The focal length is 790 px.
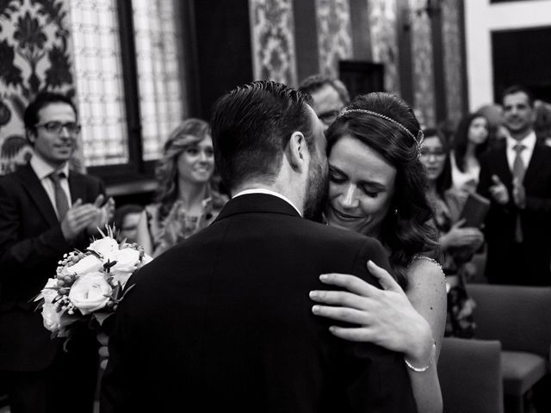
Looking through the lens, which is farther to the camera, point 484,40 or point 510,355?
point 484,40

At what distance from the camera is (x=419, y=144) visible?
216 cm

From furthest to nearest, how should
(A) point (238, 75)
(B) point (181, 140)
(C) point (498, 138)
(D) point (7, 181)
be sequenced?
(C) point (498, 138) → (A) point (238, 75) → (B) point (181, 140) → (D) point (7, 181)

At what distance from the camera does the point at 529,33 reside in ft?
41.6

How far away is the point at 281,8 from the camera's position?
6.06m

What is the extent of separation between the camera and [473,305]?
169 inches

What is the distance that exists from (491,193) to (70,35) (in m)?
2.61

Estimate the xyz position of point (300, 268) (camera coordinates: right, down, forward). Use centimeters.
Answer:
(4, 11, 140)

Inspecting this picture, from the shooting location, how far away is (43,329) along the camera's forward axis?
316cm

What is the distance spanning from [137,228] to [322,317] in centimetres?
278

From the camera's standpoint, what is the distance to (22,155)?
3.57 m

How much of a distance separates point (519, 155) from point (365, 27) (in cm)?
330

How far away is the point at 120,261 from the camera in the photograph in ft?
7.09

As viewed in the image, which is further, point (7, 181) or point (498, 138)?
point (498, 138)

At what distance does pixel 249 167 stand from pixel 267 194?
2.5 inches

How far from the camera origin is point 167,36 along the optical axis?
5.57 meters

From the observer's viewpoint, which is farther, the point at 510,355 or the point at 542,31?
the point at 542,31

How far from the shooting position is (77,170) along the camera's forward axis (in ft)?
12.8

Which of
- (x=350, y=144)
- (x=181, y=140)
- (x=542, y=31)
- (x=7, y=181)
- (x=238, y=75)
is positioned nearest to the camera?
(x=350, y=144)

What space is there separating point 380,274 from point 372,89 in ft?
22.8

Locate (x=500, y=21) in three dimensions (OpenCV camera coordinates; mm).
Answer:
(3626, -2974, 12695)

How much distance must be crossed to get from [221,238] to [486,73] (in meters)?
12.0

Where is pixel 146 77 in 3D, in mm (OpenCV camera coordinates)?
(-881, -881, 5395)
